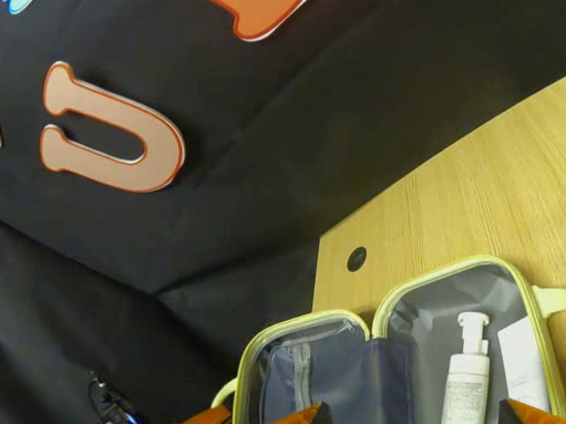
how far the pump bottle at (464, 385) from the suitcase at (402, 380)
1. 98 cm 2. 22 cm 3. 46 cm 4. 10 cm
4. 10 cm
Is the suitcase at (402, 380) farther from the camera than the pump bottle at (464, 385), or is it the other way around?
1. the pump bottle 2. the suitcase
2. the suitcase
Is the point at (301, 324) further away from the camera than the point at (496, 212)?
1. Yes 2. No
1. Yes
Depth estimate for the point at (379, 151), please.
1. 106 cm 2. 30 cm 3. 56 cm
3. 56 cm
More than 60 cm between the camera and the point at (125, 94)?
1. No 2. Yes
1. No
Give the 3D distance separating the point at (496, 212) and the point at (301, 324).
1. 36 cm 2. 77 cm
1. 36 cm
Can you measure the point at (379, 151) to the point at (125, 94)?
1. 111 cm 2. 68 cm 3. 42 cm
3. 42 cm
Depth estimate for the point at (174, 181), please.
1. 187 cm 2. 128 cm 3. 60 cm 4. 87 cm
3. 60 cm
